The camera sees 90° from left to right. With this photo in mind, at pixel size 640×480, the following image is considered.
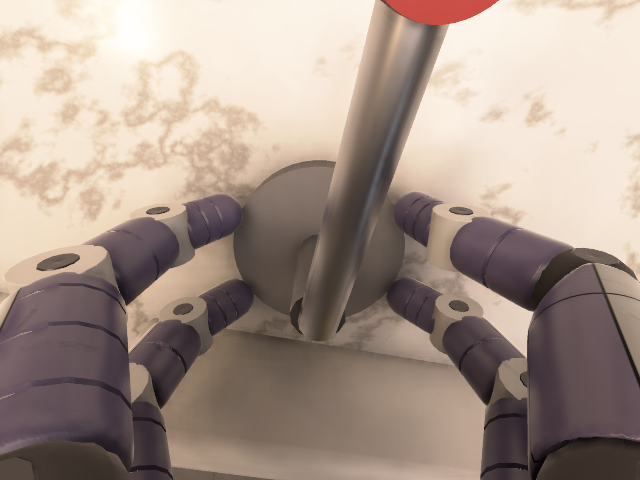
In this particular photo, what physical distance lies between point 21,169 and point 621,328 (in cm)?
29.7

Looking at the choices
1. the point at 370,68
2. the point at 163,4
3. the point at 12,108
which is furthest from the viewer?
the point at 12,108

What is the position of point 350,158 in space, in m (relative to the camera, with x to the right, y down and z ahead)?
(0.008, -0.022, 0.088)

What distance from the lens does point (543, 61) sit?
17.6cm

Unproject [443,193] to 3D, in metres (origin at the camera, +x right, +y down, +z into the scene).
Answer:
(0.081, -0.031, 0.208)

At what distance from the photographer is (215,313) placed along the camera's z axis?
186mm

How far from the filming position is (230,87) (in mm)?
183

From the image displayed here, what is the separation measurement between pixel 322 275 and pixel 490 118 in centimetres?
15.2

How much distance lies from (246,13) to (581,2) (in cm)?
17.5

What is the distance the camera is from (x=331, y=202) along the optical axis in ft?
0.323

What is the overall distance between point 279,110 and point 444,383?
0.234 m

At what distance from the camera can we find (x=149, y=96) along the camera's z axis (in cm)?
18.5

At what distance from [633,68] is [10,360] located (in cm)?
29.0

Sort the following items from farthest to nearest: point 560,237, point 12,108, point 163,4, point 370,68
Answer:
point 560,237, point 12,108, point 163,4, point 370,68

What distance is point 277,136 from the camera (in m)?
0.194

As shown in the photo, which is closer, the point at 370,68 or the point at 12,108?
the point at 370,68

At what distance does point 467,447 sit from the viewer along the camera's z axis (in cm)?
20.4

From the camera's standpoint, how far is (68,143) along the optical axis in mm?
196

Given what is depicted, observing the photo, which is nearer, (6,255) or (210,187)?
(210,187)

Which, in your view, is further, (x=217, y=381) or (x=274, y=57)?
(x=217, y=381)

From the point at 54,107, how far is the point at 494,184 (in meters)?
0.274

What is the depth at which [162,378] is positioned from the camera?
14.4 cm

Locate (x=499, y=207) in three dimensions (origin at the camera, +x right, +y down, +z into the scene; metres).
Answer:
(0.120, -0.022, 0.212)
